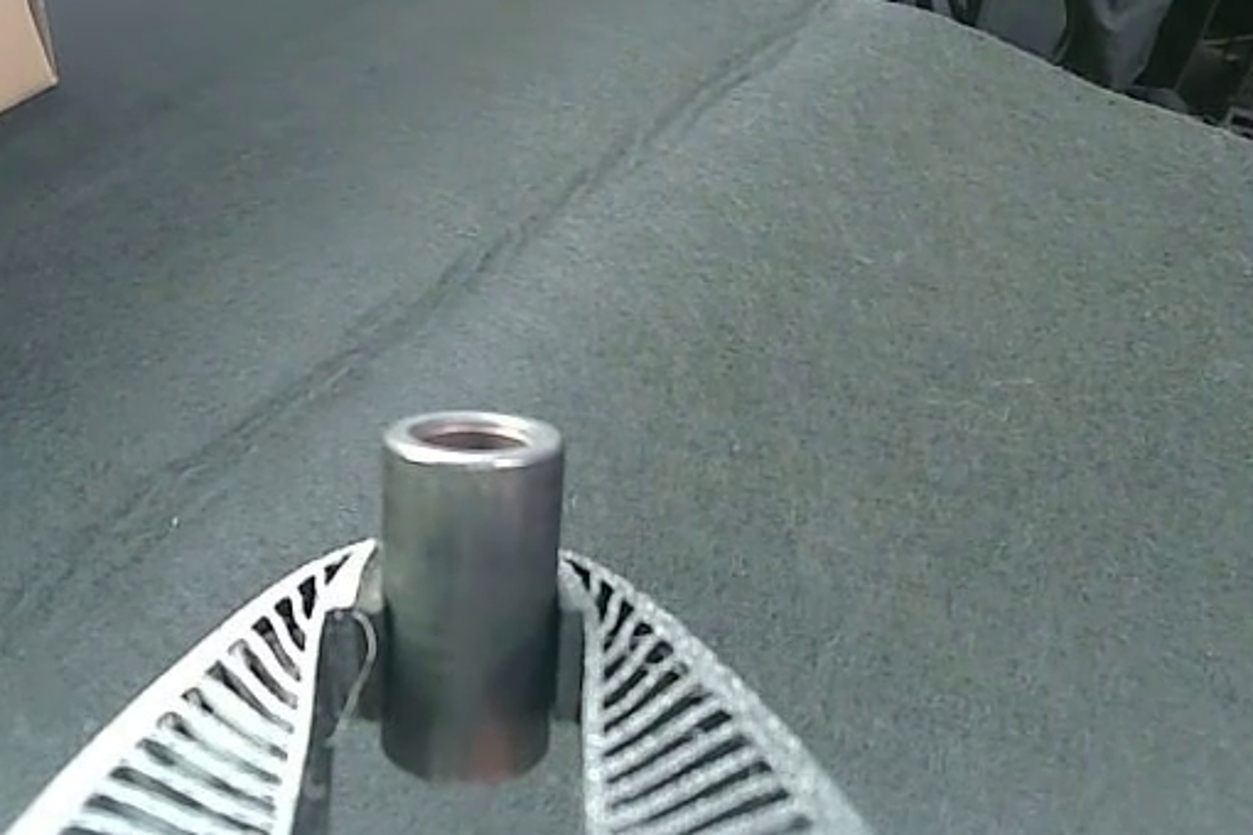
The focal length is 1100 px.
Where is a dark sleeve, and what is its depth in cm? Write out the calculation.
Position in the image: (475, 570)
Edges: (462, 782), (491, 414)
Apparent size = √((491 − 462)² + (782 − 414)²) = 369 px
Actual size ≈ 4.1 cm
Depth = focal length × actual size / apparent size = 1100 × 4.1 / 369 = 12.2 cm
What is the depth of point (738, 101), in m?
0.399
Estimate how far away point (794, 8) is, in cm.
44.6
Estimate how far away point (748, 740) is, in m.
0.100
